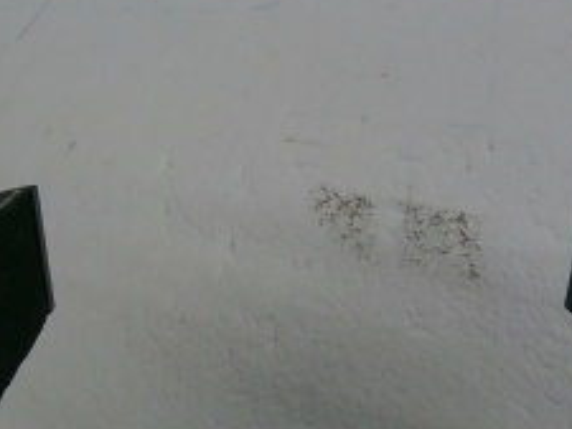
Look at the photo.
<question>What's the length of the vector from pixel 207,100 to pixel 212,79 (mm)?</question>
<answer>10mm</answer>
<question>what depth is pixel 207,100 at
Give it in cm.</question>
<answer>20.8cm</answer>
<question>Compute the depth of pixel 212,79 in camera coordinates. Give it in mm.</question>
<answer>212mm</answer>
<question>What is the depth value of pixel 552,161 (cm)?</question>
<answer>17.4cm</answer>
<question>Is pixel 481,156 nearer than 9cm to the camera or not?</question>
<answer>no</answer>
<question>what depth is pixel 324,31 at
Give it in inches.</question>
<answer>8.5in</answer>
